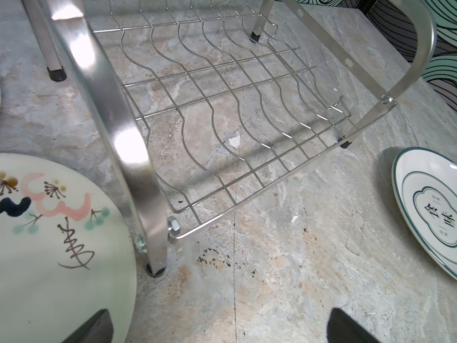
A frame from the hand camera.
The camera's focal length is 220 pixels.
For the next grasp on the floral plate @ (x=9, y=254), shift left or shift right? Left, as far as I can tell.
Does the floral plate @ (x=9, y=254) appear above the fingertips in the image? Yes.
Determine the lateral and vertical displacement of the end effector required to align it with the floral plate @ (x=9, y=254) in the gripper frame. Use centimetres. Move the gripper 15.2 centimetres left and 2.5 centimetres down.
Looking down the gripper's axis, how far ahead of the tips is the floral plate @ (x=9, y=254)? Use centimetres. 6.6 centimetres more.
